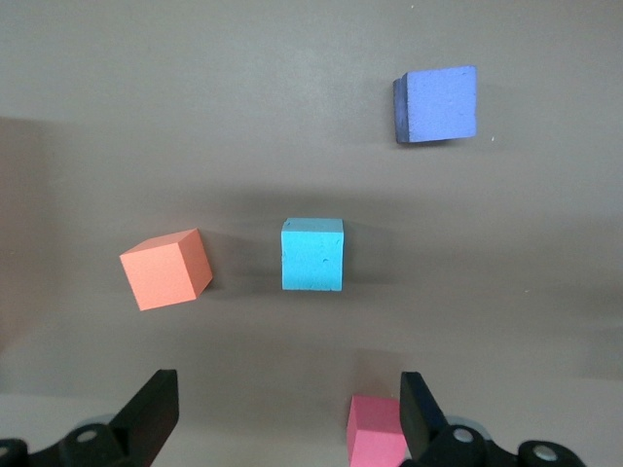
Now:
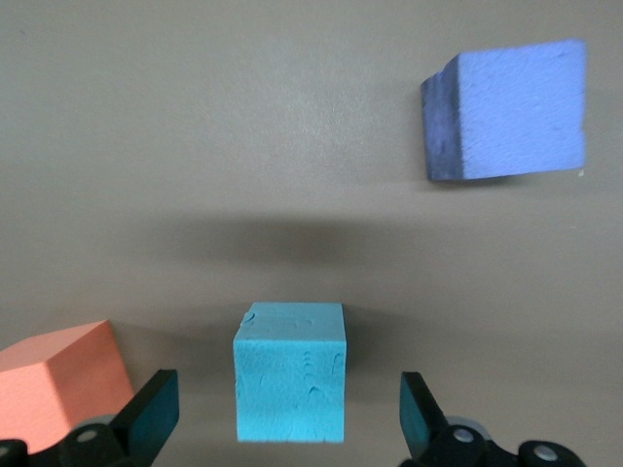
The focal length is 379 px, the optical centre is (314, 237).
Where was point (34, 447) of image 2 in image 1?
[172, 289]
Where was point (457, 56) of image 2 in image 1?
[406, 73]
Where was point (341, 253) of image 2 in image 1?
[342, 187]
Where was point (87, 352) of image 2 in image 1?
[191, 244]
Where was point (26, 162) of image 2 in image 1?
[149, 129]
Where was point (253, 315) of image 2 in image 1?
[289, 223]
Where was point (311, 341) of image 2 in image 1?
[324, 232]
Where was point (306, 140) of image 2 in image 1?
[321, 116]
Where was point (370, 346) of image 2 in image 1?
[359, 247]
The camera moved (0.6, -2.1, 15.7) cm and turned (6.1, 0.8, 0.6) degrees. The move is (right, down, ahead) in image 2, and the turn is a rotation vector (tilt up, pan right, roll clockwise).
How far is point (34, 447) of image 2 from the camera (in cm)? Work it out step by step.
Same point in image 1: (172, 289)
Lens distortion: small
Corrected for the turn = (172, 289) rotated by (-6.1, -0.8, -0.6) degrees = (164, 333)
Shift in x = 164 - 34 = 130 px
Pixels from centre = 164 - 314 = -150 px
Depth = (focal length · move right - pixels from centre · move ahead) / shift = (379 · 0.6 - (-150) · 15.7) / 130 = (227.4 - (-2355)) / 130 = 2582.4 / 130 = 19.9 cm
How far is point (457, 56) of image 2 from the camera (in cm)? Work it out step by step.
Same point in image 1: (406, 73)
Lens distortion: small
Corrected for the turn = (406, 73) rotated by (-6.1, -0.8, -0.6) degrees = (396, 119)
Shift in y = 119 - 56 = 63 px
Pixels from centre = 119 - 237 = -118 px
Depth = (focal length · move down - pixels from centre · move ahead) / shift = (379 · (-2.1) - (-118) · 15.7) / 63 = (-795.9 - (-1852.6)) / 63 = 1056.7 / 63 = 16.8 cm
